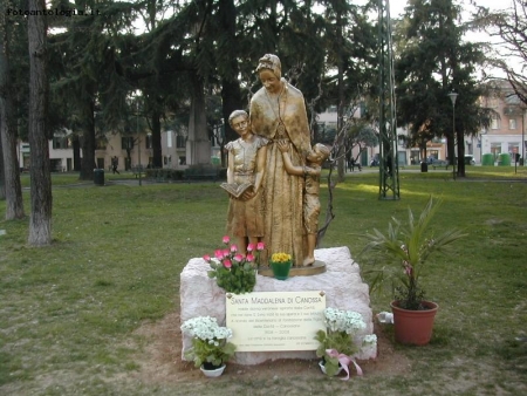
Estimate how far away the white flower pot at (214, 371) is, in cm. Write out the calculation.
Opposite edges: (199, 368), (225, 367)
Actual span ≈ 21.7 cm
Apparent span = √((225 − 199)² + (368 − 367)²) = 26 px
Focal length ≈ 570 px
Depth = focal length × actual span ÷ apparent span = 570 × 21.7 ÷ 26 = 475.7 cm
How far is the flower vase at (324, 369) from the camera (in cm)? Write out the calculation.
Opposite edges: (317, 363), (341, 371)
Actual span ≈ 21.0 cm
Apparent span = √((341 − 317)² + (371 − 363)²) = 25 px
Depth = focal length × actual span ÷ apparent span = 570 × 21.0 ÷ 25 = 478.8 cm
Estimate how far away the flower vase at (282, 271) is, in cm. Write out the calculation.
Opposite edges: (270, 265), (291, 265)
Actual span ≈ 19.2 cm
Apparent span = 291 − 270 = 21 px
Depth = focal length × actual span ÷ apparent span = 570 × 19.2 ÷ 21 = 521.1 cm
